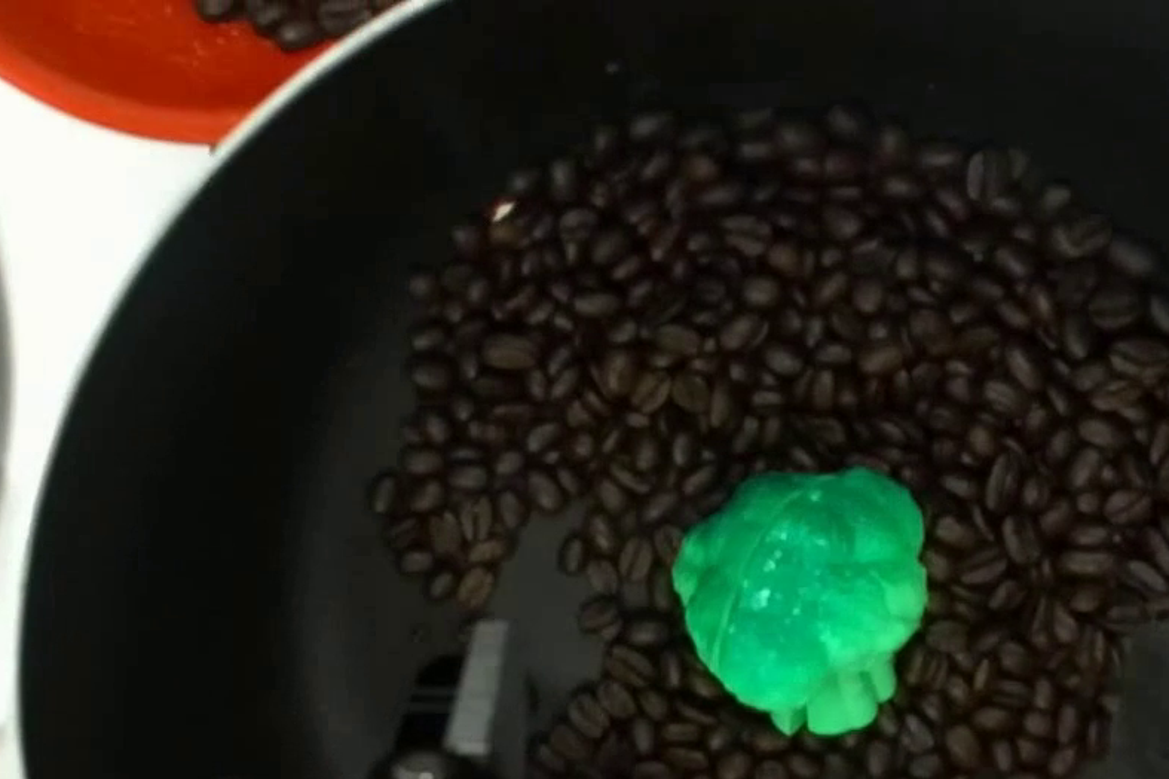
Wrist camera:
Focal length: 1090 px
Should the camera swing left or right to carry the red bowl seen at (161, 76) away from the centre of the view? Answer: right
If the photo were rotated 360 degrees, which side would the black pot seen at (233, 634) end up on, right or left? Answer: left
